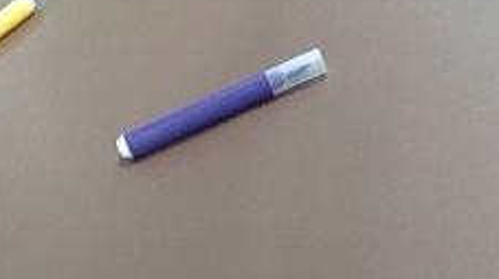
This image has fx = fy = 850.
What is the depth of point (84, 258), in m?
0.458
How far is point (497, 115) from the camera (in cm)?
43.9
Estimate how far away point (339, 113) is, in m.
0.478
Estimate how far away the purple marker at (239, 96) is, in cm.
50.1
